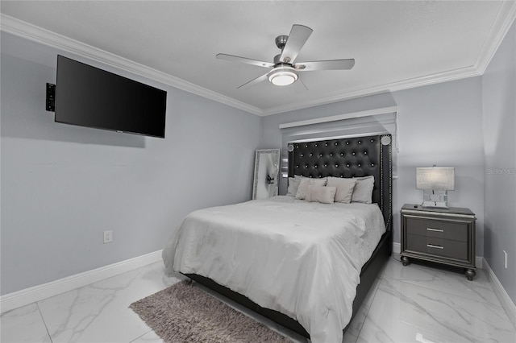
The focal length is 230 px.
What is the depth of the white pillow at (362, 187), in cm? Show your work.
Endpoints: (366, 176), (366, 203)
Real span ≈ 36.5 cm
Span in the image = 203 − 176 = 27 px
Distance = focal length × real span / span in the image = 230 × 36.5 / 27 = 310.9 cm
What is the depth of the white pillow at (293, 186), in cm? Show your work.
Endpoints: (295, 175), (291, 196)
Real span ≈ 33.9 cm
Span in the image = √((295 − 291)² + (196 − 175)²) = 21 px
Distance = focal length × real span / span in the image = 230 × 33.9 / 21 = 371.3 cm
